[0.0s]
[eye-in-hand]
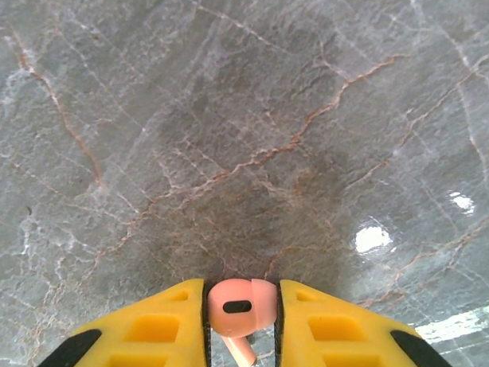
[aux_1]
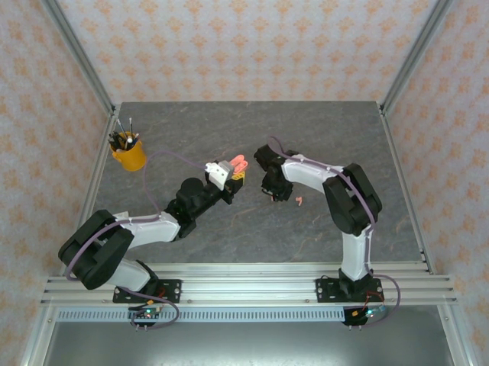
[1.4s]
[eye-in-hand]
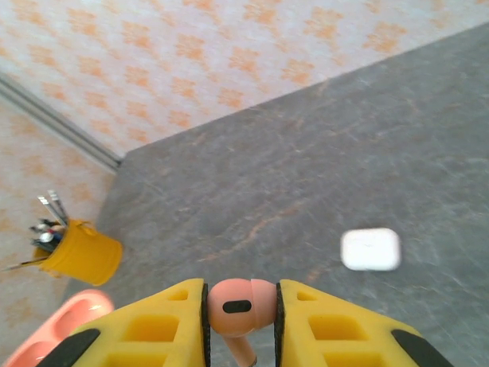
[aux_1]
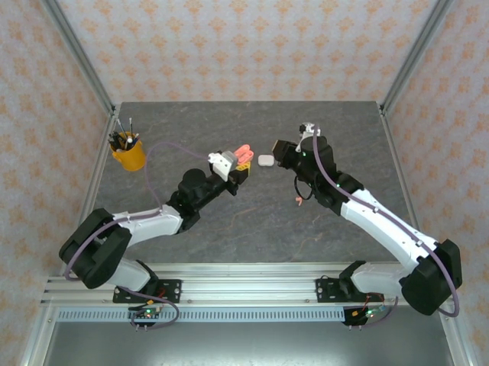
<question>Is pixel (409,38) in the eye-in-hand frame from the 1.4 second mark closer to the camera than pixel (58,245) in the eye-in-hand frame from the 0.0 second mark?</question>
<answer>no</answer>
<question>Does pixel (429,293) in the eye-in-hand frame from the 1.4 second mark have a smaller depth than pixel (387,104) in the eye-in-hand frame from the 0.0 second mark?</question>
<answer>no</answer>
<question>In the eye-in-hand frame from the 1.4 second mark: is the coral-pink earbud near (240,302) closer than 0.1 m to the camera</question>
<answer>yes</answer>
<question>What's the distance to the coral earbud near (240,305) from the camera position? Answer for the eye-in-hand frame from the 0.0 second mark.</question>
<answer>approximately 0.082 m</answer>
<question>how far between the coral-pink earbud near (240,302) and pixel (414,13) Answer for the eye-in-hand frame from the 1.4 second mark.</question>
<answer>approximately 0.496 m</answer>
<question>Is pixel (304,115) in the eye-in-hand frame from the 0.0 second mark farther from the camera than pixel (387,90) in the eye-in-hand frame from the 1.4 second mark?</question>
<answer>no</answer>
